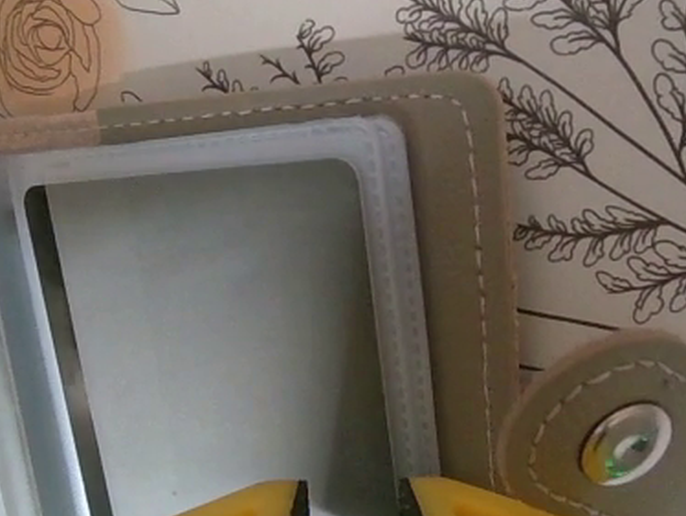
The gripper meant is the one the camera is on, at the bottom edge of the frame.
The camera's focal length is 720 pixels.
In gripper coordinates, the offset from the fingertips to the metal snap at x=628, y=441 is 3.4cm right, 1.1cm up and 0.1cm forward.
